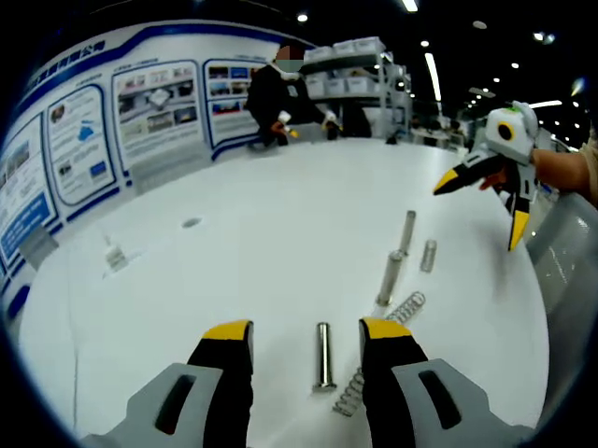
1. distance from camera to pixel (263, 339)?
Its depth is about 5.8 inches.
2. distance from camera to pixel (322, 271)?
Its depth is about 8.5 inches.
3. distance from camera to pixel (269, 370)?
Its depth is about 4.8 inches.
